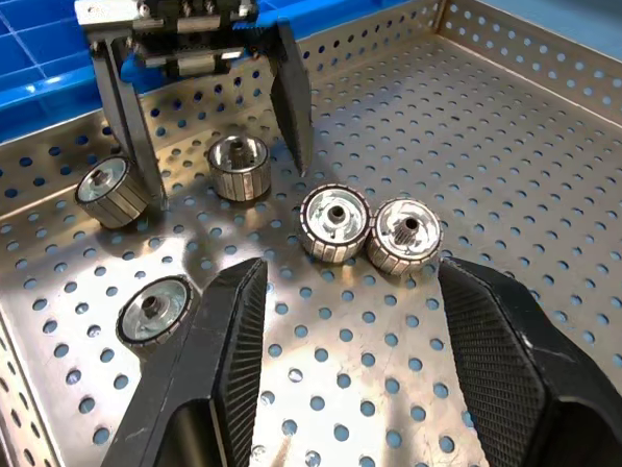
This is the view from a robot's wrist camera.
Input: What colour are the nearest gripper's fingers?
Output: Black
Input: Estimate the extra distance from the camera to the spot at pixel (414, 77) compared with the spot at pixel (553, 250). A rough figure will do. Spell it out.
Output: eleven centimetres
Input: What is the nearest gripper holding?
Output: The nearest gripper isn't holding anything; its jaws are open.
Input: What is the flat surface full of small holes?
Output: It is a perforated metal tray.
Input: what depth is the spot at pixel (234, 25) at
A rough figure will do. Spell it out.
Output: eighteen centimetres
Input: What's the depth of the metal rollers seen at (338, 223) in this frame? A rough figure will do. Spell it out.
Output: twenty-one centimetres
